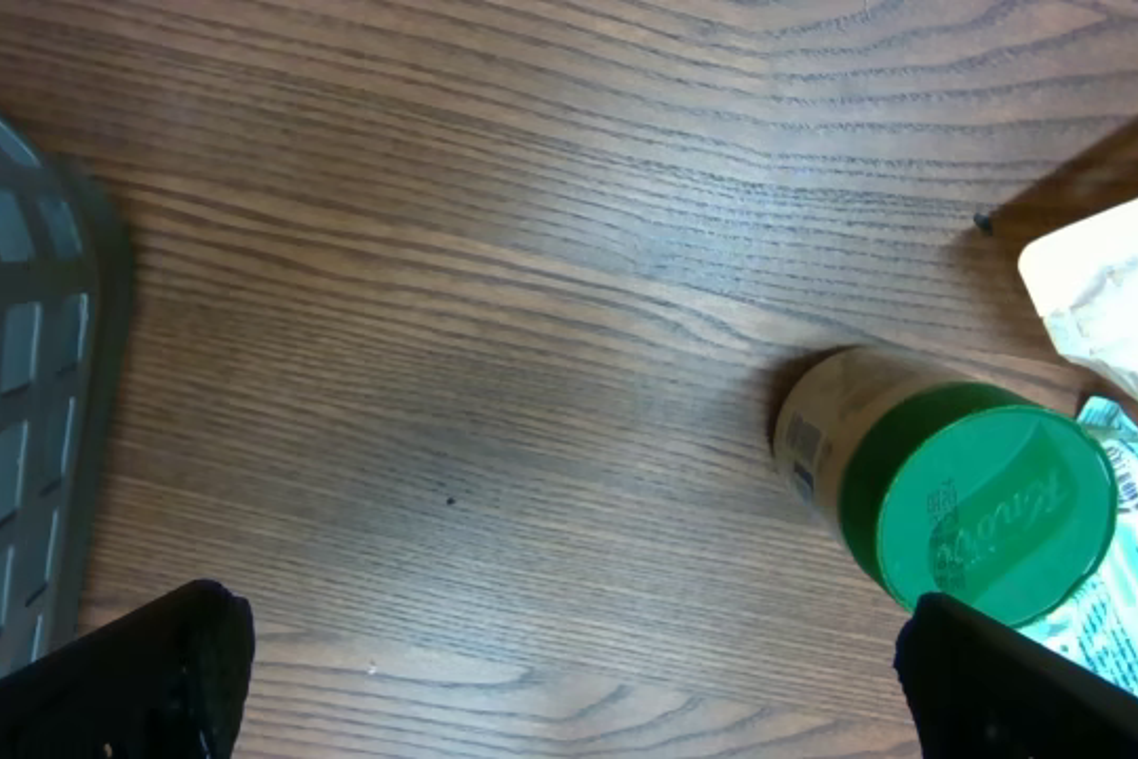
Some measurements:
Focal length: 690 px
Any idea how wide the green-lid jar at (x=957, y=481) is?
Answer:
6.2 cm
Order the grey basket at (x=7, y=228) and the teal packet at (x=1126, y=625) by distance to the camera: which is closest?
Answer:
The grey basket
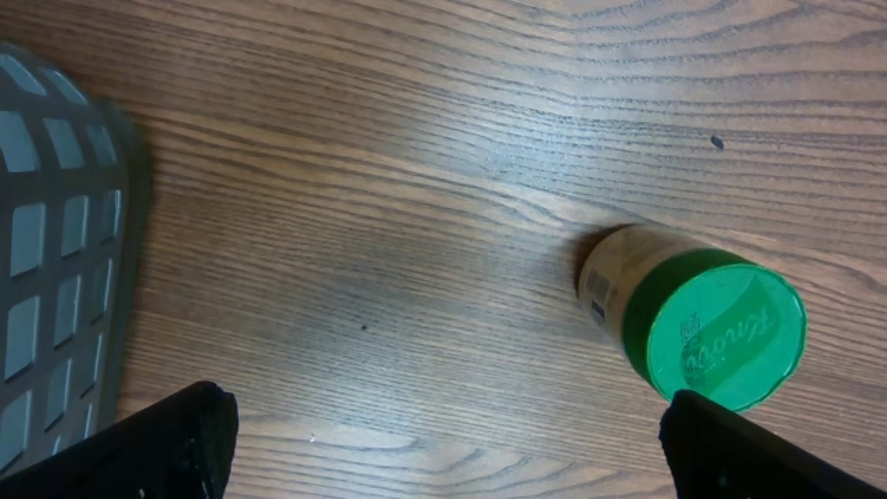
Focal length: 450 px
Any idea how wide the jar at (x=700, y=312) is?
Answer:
6.3 cm
